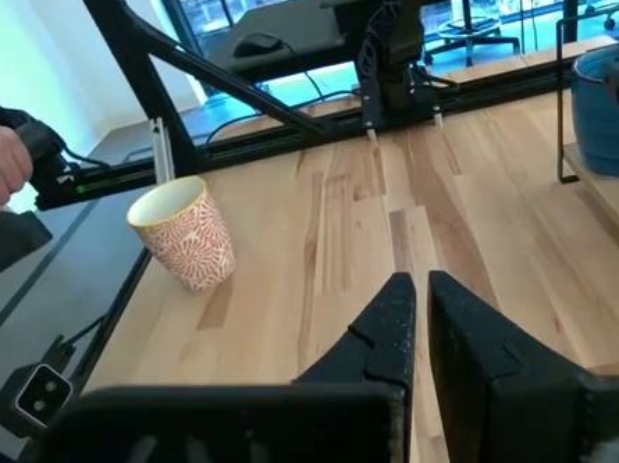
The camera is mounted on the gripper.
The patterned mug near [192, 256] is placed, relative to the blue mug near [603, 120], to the left in this shot.
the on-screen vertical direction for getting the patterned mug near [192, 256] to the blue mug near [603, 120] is up
